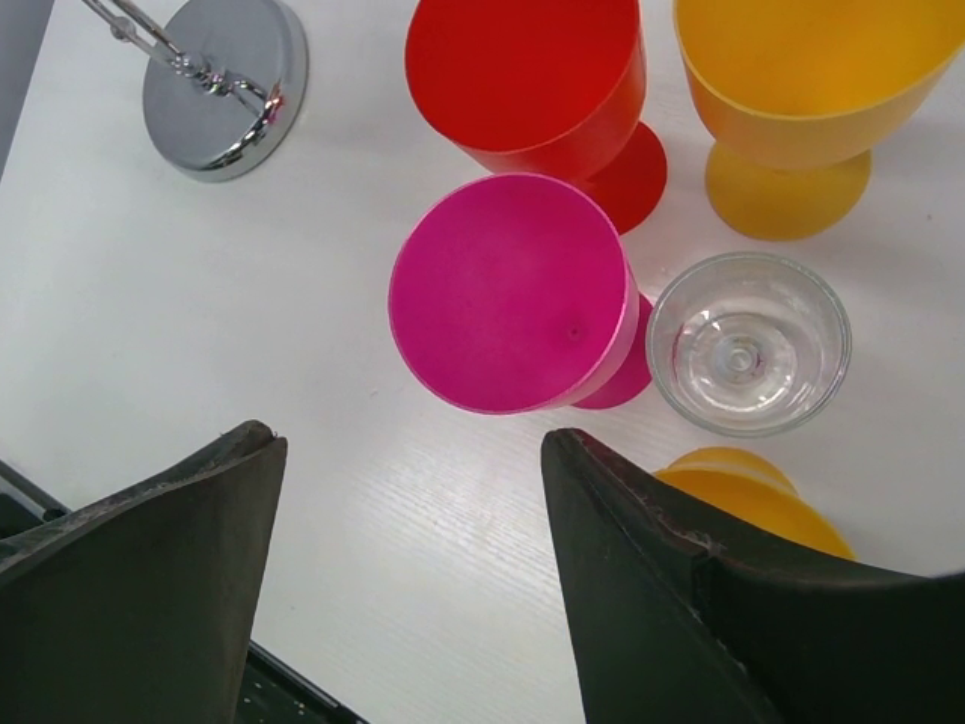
With respect to the gripper's fingertips, which is farther: the yellow goblet at (814, 71) or the pink cup at (517, 308)?
Answer:
The yellow goblet.
Which horizontal direction does the red cup at (522, 67) take toward the yellow goblet at (814, 71) in this image, right or left?
Answer:
Right.
In the image, should the pink cup at (517, 308) move up or down to reach the red cup at (522, 67)?
Answer:
Up.
